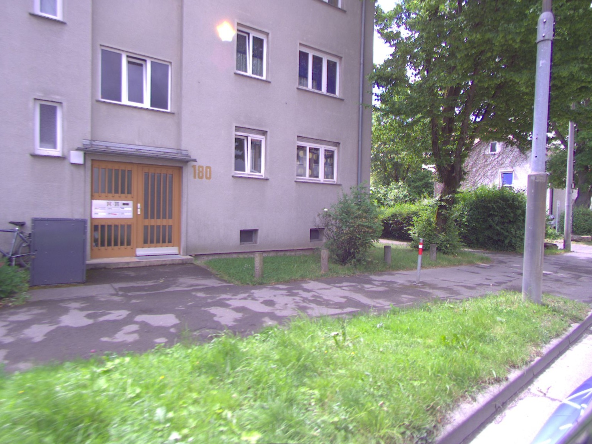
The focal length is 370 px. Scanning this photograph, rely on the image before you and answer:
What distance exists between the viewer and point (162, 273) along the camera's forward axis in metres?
6.92

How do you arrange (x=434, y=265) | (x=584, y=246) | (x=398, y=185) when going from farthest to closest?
1. (x=398, y=185)
2. (x=584, y=246)
3. (x=434, y=265)

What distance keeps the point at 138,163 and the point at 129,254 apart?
6.43 feet

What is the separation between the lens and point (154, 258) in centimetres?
791

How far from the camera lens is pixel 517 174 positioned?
3199 cm

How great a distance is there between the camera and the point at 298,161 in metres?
11.2

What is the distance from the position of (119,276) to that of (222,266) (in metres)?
2.01

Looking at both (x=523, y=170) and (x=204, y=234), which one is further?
(x=523, y=170)

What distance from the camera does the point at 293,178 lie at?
34.6ft

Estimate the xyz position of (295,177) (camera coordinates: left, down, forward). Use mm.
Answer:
(13, -1251, 10587)

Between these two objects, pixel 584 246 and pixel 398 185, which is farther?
pixel 398 185

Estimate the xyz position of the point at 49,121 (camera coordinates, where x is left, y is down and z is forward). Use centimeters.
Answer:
(496, -195, 715)

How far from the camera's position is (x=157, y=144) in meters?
8.50

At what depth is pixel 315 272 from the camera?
7565mm

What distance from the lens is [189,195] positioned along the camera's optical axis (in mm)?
8765

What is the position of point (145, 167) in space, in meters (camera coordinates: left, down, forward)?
(3.44, -1.19, 8.23)

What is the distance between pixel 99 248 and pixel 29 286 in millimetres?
8401

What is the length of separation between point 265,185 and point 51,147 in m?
4.99

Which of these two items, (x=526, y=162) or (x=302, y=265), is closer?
(x=302, y=265)

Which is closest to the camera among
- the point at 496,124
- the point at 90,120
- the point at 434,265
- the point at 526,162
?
the point at 90,120

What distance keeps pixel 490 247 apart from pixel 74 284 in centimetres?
1468

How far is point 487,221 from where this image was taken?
15.3m

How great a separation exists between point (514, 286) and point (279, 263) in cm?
462
